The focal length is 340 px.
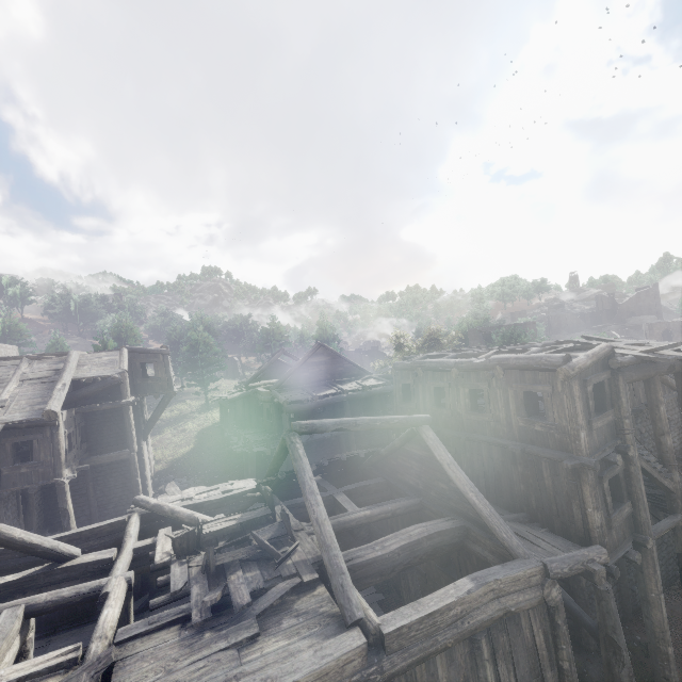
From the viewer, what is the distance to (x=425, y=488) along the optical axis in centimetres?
1196

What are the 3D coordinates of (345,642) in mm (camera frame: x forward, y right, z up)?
(6293, 88, -5556)

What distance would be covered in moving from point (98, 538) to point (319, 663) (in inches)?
401

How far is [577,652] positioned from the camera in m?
12.0

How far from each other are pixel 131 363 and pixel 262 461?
37.6ft

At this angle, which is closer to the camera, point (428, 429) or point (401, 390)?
point (428, 429)

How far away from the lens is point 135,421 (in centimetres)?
2066

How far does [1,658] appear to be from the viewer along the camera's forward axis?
6.93 m

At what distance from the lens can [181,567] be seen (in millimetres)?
8766

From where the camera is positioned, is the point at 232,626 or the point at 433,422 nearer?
the point at 232,626

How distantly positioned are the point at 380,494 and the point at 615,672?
304 inches

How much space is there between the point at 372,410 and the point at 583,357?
18.9 m

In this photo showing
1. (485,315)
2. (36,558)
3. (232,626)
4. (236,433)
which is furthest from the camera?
(485,315)

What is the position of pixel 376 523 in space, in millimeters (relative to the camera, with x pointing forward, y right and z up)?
(15695, 1643, -8412)

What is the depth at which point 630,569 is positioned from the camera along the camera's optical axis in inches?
538

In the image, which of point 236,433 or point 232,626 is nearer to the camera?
point 232,626

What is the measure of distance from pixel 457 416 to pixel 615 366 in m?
5.63

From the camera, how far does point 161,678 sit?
5.94m

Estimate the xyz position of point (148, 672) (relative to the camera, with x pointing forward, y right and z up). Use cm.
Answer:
(606, -342, -590)

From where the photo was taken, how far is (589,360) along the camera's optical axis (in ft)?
33.9

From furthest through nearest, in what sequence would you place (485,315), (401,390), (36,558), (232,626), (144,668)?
(485,315)
(401,390)
(36,558)
(232,626)
(144,668)

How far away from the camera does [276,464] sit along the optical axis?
12.3 metres

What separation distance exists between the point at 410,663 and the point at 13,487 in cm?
1734
